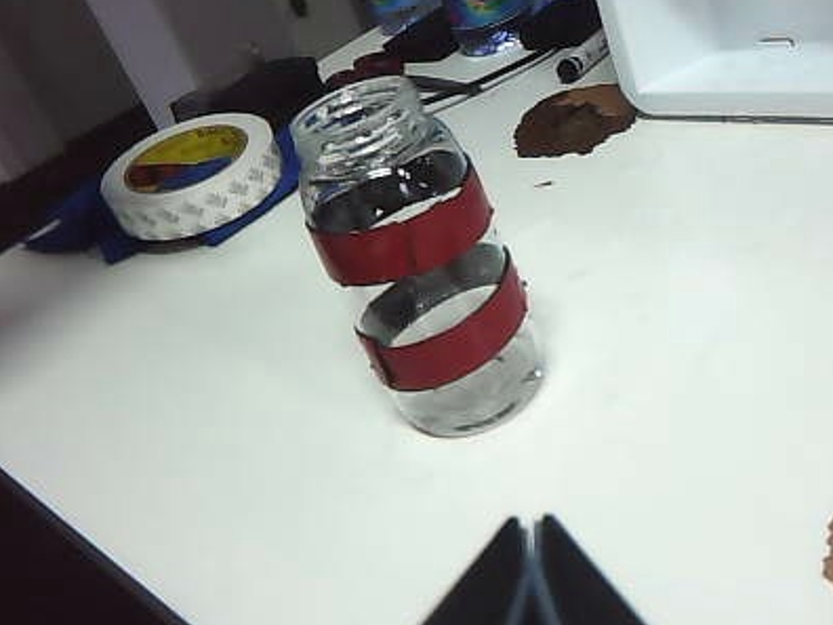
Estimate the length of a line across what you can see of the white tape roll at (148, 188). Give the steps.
Actual span ≈ 11.0 cm
Edge pixels: (110, 210), (274, 144)
Span in pixels = √((274 − 110)² + (210 − 144)²) = 177 px
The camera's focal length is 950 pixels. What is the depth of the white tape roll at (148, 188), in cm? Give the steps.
Distance = focal length × actual span ÷ span in pixels = 950 × 11.0 ÷ 177 = 59.0 cm
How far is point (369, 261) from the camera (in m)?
0.32
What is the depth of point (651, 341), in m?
0.38
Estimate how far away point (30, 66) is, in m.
3.55
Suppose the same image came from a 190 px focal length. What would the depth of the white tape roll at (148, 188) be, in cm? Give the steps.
Distance = focal length × actual span ÷ span in pixels = 190 × 11.0 ÷ 177 = 11.8 cm
